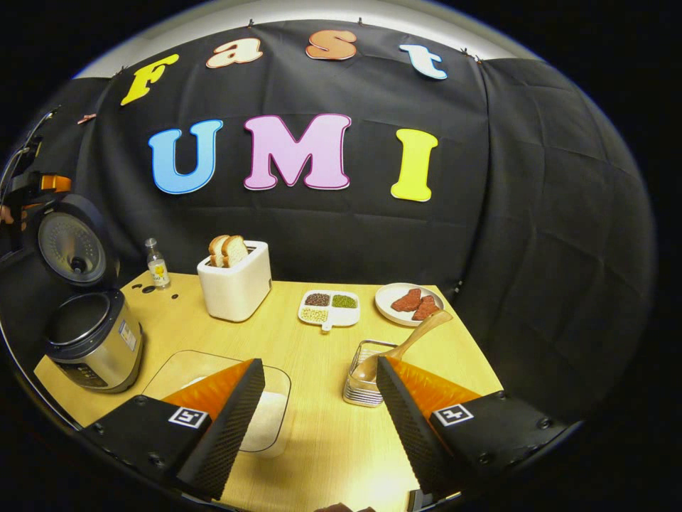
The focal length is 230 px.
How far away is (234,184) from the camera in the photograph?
677mm

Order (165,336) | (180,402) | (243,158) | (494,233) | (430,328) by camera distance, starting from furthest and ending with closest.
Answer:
(494,233), (243,158), (165,336), (430,328), (180,402)

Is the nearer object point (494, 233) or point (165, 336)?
point (165, 336)

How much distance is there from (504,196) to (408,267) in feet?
1.785

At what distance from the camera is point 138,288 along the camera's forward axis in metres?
0.559

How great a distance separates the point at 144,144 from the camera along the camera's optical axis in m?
0.527

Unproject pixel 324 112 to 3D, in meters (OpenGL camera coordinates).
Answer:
(-0.042, 0.557, -0.631)

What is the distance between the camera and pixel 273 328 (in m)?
0.492

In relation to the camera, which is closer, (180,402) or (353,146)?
(180,402)

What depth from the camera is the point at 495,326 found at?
0.757m

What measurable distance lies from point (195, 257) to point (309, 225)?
0.462m

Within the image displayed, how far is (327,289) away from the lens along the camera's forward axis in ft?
2.287

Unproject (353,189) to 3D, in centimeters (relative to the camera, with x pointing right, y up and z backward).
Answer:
(4.6, 25.5, -74.2)

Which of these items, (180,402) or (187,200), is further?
(187,200)

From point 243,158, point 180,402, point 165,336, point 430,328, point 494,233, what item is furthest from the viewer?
point 494,233

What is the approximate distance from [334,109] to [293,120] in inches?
5.91

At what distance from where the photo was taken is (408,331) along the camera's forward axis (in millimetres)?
510

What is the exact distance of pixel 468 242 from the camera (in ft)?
2.871

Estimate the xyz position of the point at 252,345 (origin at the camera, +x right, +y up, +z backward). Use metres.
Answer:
(-0.187, -0.218, -0.428)

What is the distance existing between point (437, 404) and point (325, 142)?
0.786 metres

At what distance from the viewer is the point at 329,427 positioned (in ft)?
0.832

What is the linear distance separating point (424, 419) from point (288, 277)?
791 millimetres

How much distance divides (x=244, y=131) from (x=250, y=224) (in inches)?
14.80
